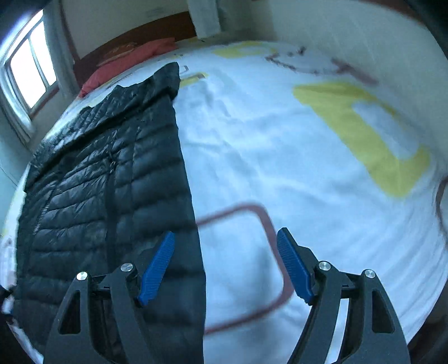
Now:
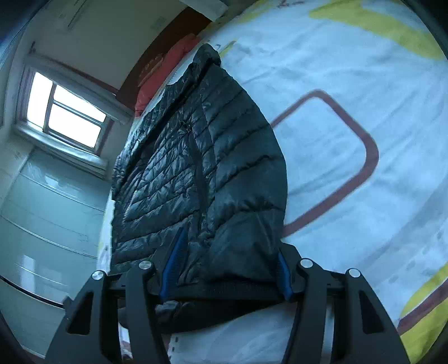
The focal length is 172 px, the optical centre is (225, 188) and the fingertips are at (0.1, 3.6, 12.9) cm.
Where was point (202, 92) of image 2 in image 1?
[141, 126]
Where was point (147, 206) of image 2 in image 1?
[55, 242]
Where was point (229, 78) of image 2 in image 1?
[174, 129]
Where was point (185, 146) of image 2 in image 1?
[104, 188]
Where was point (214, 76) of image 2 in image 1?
[161, 113]
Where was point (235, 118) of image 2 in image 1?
[162, 194]
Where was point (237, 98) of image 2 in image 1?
[171, 167]
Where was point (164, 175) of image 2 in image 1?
[76, 212]
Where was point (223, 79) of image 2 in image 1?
[167, 126]
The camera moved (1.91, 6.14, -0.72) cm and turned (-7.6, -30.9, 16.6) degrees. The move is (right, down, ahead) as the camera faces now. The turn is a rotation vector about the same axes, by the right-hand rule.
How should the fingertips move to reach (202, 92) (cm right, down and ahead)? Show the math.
In image 1: (141, 126)
Lens distortion: too large to triangulate
Depth ≈ 26.1 cm
Right of the camera ≈ -4.0 cm
Down from the camera ≈ -16.5 cm
Offset = (right, down, depth) - fingertips = (-4.0, -16.5, 26.1) - (0.1, 3.6, 12.9) = (-4.1, -20.1, 13.2) cm
Is that point where the fingertips would close? no
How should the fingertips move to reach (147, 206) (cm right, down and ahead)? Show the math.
In image 1: (55, 242)
Lens distortion: too large to triangulate
Depth ≈ 21.9 cm
Right of the camera ≈ -10.8 cm
Down from the camera ≈ 2.4 cm
Offset = (right, down, depth) - fingertips = (-10.8, 2.4, 21.9) - (0.1, 3.6, 12.9) = (-10.9, -1.2, 9.0) cm
Is that point where the fingertips would close? no
